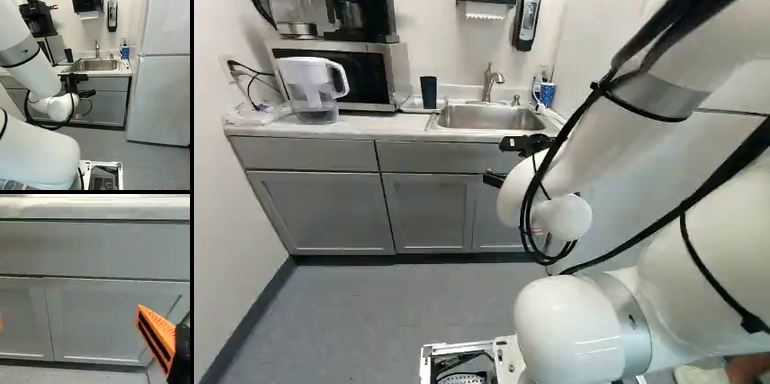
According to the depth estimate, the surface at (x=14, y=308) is 570 mm from the camera.
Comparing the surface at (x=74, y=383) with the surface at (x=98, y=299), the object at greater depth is the surface at (x=74, y=383).
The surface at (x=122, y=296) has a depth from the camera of 542 mm.
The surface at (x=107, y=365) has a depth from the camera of 1000 mm.
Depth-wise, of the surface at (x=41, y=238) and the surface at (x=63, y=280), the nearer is the surface at (x=41, y=238).
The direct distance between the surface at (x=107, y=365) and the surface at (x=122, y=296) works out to 604 mm.
